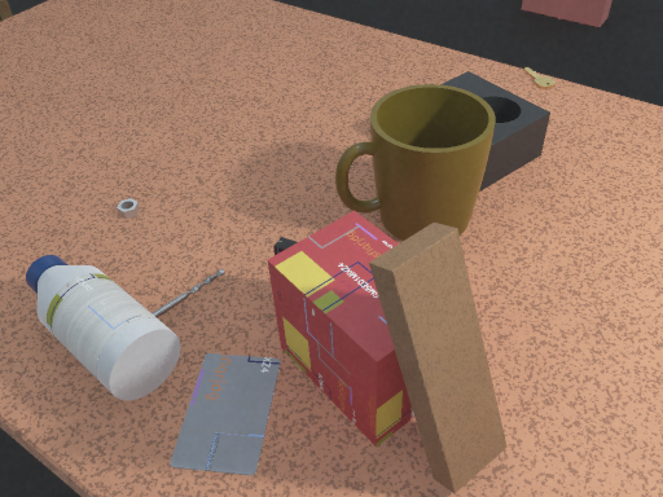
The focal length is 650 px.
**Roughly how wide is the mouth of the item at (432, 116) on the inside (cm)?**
8.3 centimetres

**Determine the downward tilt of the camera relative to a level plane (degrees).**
44°

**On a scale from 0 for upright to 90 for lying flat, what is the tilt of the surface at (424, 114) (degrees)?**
3°

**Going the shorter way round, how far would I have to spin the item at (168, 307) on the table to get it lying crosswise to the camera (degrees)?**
44°

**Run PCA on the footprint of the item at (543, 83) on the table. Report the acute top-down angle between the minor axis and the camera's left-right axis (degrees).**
19°

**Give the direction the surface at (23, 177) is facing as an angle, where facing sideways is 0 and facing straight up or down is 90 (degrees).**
90°

